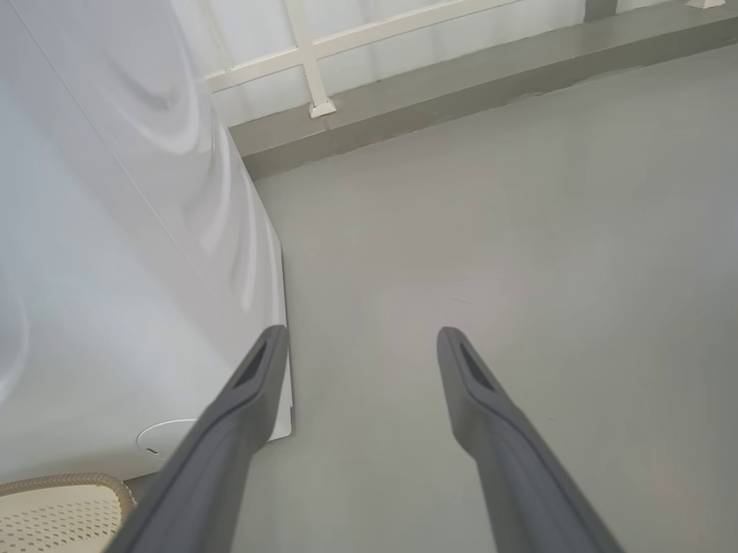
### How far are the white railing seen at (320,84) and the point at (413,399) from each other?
around 0.94m

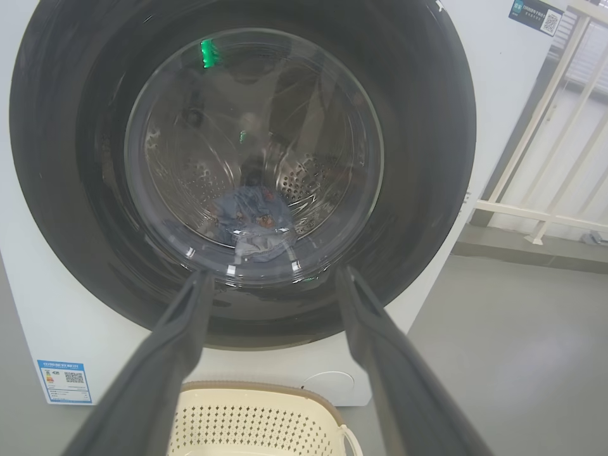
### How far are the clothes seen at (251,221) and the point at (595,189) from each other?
around 1.84m

